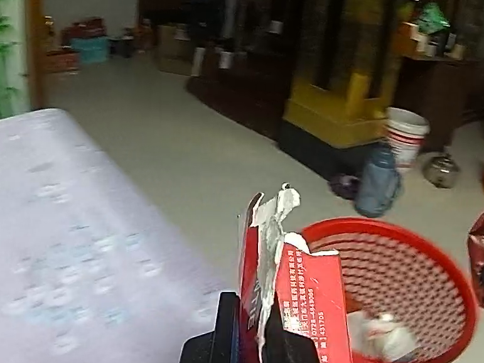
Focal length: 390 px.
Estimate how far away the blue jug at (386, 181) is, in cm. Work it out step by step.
Real size ≈ 20.8 cm
Edge pixels: (360, 175), (401, 185)
Size in the image = sqrt((401 - 360)^2 + (185 - 175)^2) = 42 px
Distance from the camera = focal length * real size / size in the image = 390 * 20.8 / 42 = 193.1 cm
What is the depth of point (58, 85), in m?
3.216
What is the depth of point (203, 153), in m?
2.310
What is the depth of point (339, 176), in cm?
211.2
